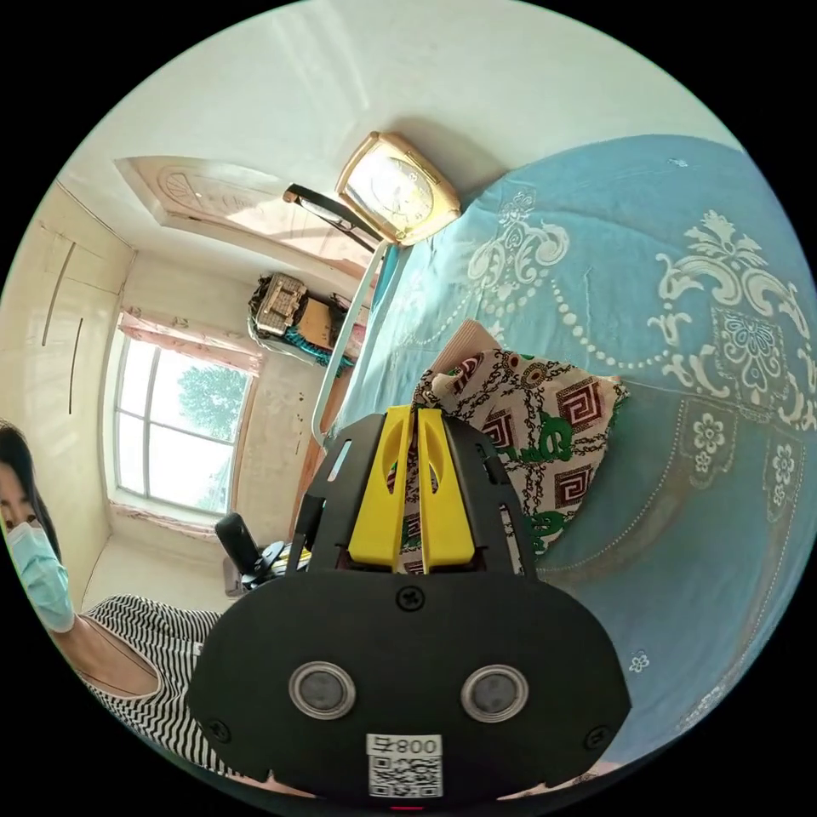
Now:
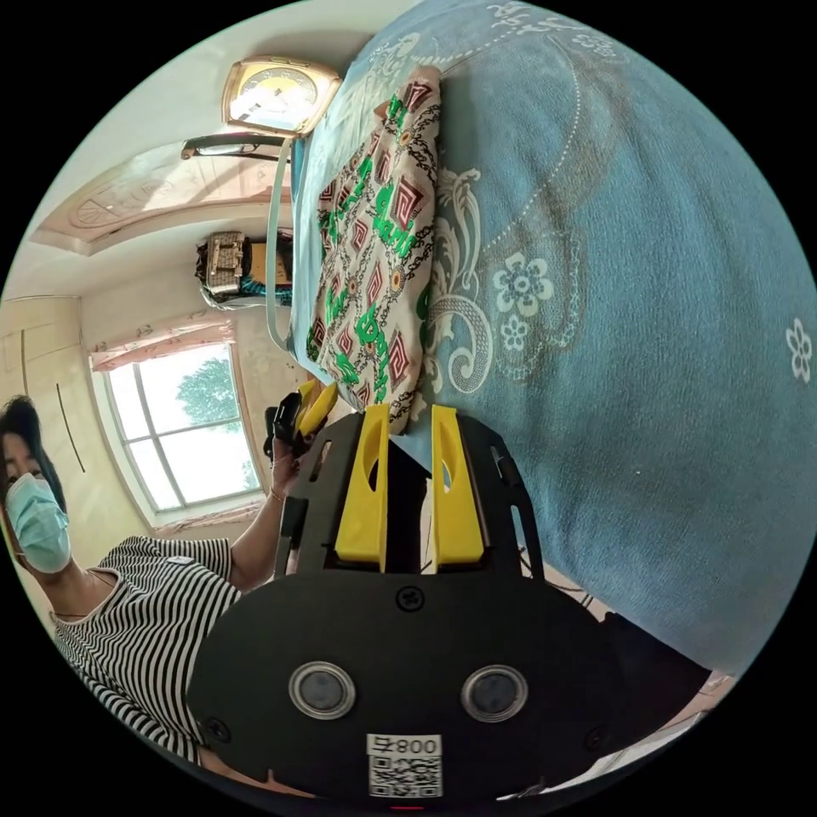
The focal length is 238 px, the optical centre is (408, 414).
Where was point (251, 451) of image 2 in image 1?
[232, 479]
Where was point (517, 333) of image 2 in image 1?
hidden
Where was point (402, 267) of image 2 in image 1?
hidden
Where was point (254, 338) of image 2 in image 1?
[277, 380]
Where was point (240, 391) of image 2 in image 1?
[245, 421]
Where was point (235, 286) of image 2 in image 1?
[280, 331]
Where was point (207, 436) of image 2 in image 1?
[196, 446]
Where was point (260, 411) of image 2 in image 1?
[256, 447]
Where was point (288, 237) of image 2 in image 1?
[343, 307]
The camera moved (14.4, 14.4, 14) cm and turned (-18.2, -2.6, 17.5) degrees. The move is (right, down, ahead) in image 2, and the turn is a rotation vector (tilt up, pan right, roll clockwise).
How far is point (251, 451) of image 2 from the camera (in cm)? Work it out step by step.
Same point in image 1: (232, 479)
Lens distortion: too large to triangulate
Depth: about 279.0 cm
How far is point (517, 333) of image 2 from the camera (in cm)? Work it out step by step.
Same point in image 1: hidden, so can't triangulate
Depth: about 12.8 cm
